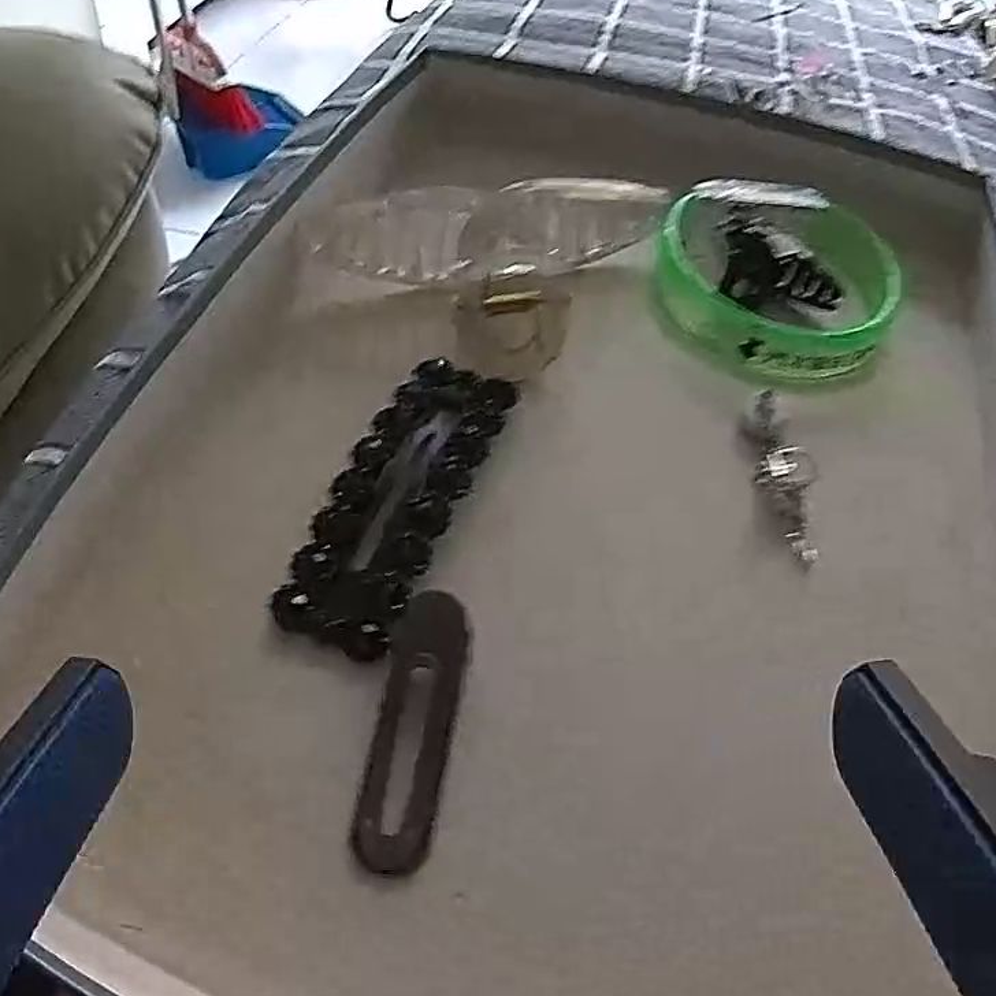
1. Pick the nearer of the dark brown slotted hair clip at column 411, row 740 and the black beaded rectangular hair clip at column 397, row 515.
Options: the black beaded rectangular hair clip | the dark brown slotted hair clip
the dark brown slotted hair clip
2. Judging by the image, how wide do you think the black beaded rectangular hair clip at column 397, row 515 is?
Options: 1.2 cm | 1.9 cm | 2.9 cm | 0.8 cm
2.9 cm
